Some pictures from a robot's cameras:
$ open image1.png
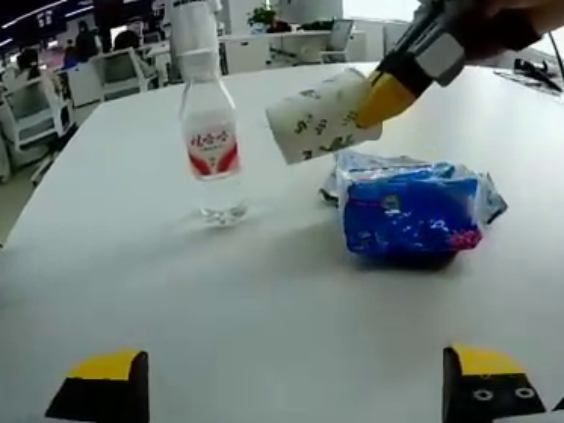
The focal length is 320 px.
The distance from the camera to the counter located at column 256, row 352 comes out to 210 millimetres.
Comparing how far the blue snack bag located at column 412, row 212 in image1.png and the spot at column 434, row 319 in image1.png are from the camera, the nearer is the spot at column 434, row 319 in image1.png.
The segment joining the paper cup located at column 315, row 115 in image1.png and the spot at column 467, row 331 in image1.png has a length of 204 millimetres.
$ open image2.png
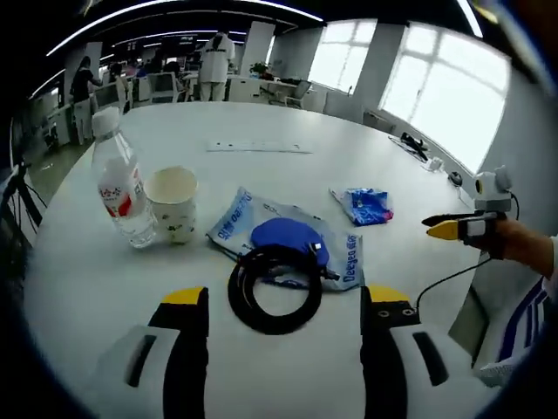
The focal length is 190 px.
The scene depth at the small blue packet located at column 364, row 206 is 360 millimetres.
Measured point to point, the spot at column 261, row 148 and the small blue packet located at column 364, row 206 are 294 millimetres apart.
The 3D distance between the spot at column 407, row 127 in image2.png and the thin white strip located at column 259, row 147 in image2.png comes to 2492 millimetres.
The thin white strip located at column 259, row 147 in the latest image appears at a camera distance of 471 millimetres.
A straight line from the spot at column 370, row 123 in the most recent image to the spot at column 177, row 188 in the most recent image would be 2450 millimetres long.
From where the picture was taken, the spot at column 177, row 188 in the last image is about 196 millimetres away.
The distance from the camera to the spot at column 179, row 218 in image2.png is 181 millimetres.
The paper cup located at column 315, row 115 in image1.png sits 230 millimetres from the camera.
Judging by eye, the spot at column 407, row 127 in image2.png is 1954 millimetres from the camera.
